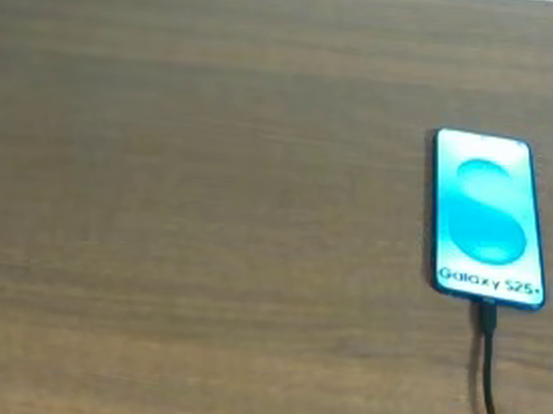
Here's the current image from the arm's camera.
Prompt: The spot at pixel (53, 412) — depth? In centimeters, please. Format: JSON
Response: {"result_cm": 39}

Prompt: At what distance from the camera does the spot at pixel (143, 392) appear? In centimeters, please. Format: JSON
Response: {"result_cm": 41}

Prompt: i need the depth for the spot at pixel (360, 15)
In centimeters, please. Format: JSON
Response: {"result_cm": 67}

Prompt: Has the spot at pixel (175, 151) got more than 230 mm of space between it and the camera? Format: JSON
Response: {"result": true}

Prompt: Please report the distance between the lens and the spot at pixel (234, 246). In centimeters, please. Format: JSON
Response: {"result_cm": 49}

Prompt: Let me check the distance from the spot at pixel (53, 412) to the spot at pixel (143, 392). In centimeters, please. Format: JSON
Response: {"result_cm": 6}

